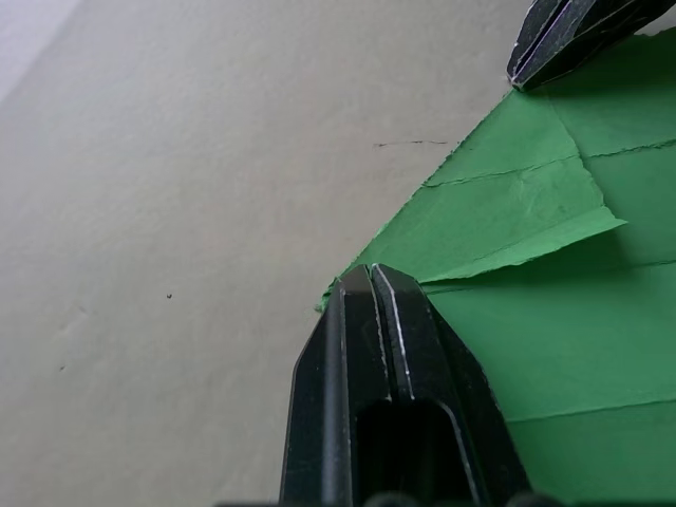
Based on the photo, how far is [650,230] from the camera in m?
0.10

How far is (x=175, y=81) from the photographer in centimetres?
14.4

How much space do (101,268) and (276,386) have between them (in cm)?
6.0

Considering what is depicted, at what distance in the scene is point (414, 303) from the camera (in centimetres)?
7.4

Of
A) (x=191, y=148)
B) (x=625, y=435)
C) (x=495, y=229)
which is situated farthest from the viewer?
(x=191, y=148)

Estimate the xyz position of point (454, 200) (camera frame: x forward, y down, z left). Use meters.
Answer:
(0.112, -0.014, -0.031)

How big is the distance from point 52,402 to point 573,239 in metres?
0.13

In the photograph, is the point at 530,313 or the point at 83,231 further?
the point at 83,231

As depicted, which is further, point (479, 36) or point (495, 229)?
point (479, 36)

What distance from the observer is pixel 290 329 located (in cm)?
10.1

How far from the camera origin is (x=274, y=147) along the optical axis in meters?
0.13

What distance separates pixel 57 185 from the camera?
12.8cm

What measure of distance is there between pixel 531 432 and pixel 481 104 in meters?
0.09

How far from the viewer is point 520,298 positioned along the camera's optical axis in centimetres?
9.7

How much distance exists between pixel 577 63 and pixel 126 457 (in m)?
0.16

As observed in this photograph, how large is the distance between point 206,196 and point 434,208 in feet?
0.21

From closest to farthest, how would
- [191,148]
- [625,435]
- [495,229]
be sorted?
[625,435] < [495,229] < [191,148]

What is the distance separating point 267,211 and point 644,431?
10.1cm

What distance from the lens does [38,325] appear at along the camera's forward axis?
108 millimetres

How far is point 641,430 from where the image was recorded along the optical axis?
0.274 feet

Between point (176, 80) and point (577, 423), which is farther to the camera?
point (176, 80)

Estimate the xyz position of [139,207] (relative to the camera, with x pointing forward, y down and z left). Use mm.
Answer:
(122, -13, 59)

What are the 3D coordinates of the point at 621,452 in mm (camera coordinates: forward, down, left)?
(82, 40, -56)
